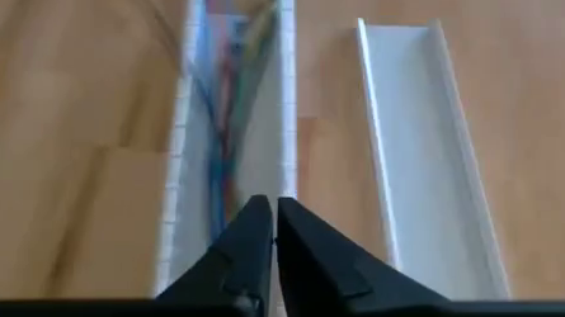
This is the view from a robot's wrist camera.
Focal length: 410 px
Given the surface at (180,256) and the surface at (564,236), the farther one from the lens is the surface at (564,236).
The real-world distance between the surface at (180,256) and the surface at (60,289) is approximately 5.9 centimetres.
Between the surface at (60,289) and the surface at (359,52), the one lying at greater depth is the surface at (359,52).
